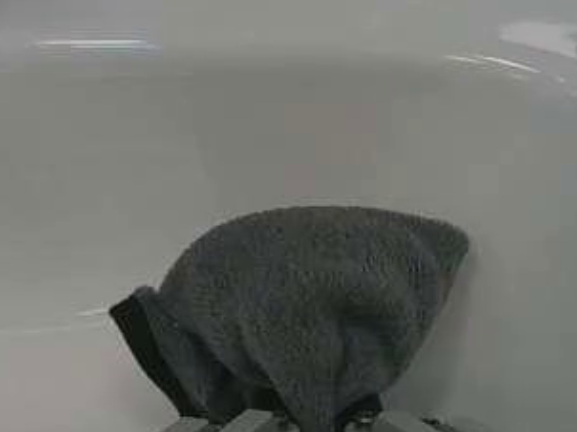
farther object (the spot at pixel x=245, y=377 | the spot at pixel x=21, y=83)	spot at pixel x=21, y=83
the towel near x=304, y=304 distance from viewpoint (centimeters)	17
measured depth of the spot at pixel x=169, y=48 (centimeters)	24
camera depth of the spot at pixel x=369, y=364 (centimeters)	18
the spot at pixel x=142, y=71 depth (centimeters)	24
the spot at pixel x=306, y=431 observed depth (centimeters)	17
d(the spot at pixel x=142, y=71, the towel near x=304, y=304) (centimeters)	11
